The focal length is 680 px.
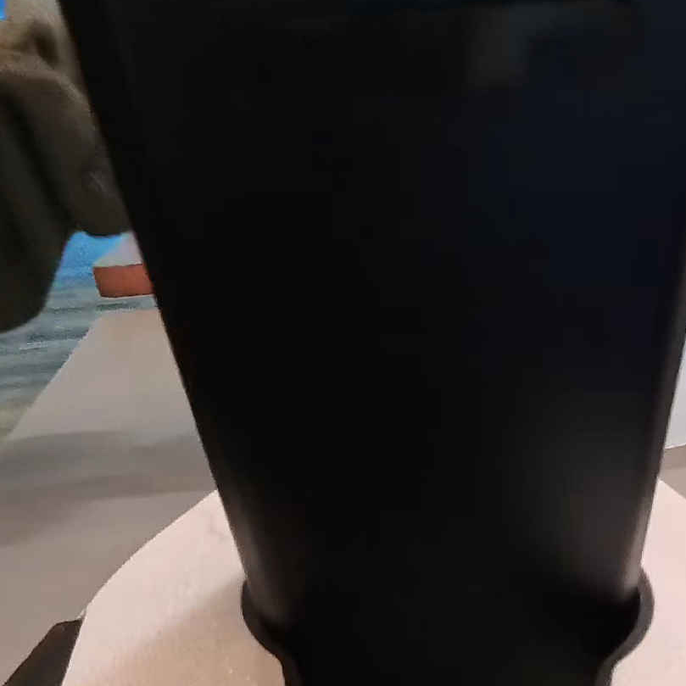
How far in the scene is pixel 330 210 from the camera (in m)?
0.060

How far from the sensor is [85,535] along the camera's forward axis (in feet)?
1.149

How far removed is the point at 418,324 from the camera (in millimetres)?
63

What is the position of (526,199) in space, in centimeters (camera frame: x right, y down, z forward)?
(1.5, -1.1, 5.9)

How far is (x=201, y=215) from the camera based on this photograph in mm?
61

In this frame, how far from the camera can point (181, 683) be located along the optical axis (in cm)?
7.6

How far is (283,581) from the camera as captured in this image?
0.076 metres

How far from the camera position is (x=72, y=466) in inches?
17.04

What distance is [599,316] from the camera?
0.062 metres

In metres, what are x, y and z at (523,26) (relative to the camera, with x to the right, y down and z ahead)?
(0.013, -0.021, 0.054)

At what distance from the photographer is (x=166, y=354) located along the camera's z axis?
633 mm
